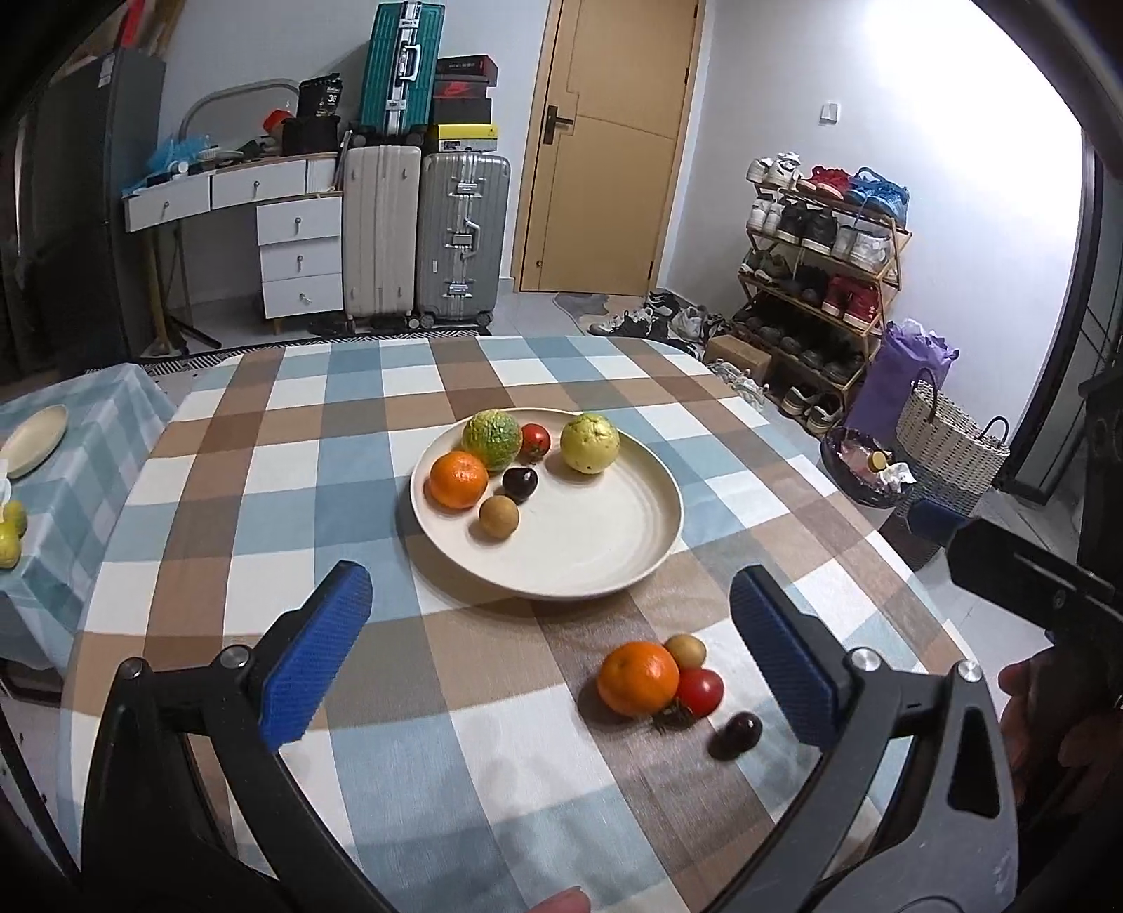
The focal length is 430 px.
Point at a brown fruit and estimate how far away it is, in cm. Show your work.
Position in the image: (499, 516)
Edges: (499, 495), (499, 540)
Apparent span = 540 - 495 = 45 px
Real span ≈ 3.0 cm
Distance from the camera = focal length * real span / apparent span = 430 * 3.0 / 45 = 28.7 cm
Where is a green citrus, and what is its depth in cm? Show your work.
Position in the image: (492, 430)
Edges: (471, 418), (516, 457)
Apparent span = sqrt((516 - 471)^2 + (457 - 418)^2) = 60 px
Real span ≈ 4.6 cm
Distance from the camera = focal length * real span / apparent span = 430 * 4.6 / 60 = 33.0 cm
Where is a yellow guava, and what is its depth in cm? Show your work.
Position in the image: (590, 442)
Edges: (566, 466), (610, 422)
Apparent span = sqrt((610 - 566)^2 + (466 - 422)^2) = 62 px
Real span ≈ 4.9 cm
Distance from the camera = focal length * real span / apparent span = 430 * 4.9 / 62 = 34.0 cm
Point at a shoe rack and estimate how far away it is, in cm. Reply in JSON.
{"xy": [822, 281], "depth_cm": 141.2}
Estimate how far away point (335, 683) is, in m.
0.187
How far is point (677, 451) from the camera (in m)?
0.418
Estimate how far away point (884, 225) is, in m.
1.018
